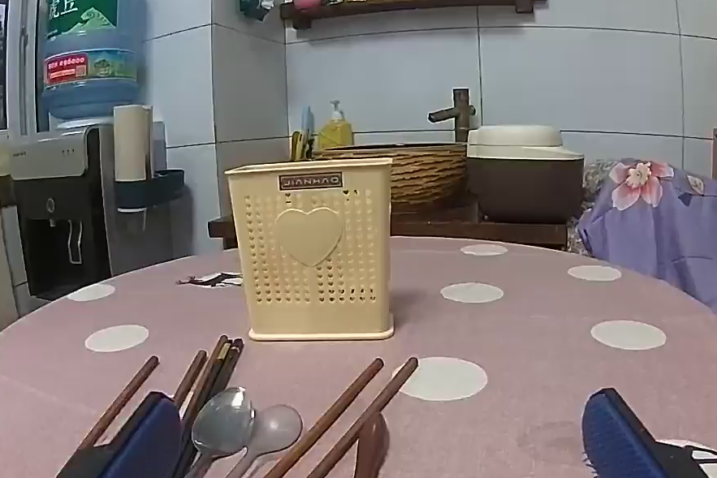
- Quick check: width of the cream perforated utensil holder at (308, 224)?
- approximately 131 mm
